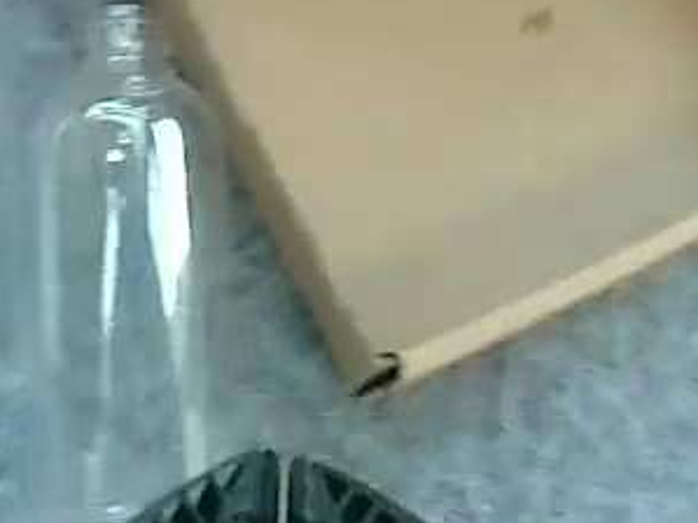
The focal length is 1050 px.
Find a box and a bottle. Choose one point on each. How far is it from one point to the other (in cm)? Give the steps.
Box: at (472, 31), depth ≈ 27.2 cm
Bottle: at (124, 262), depth ≈ 24.0 cm
Gap across the image ≈ 10.3 cm
Depth gap = 27.2 − 24.0 = 3.2 cm
Distance = √(gap across the image² + depth gap²) = √(10.3² + 3.2²) = 10.8 cm
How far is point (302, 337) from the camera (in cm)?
24.4
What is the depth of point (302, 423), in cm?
23.8
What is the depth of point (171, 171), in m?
0.248
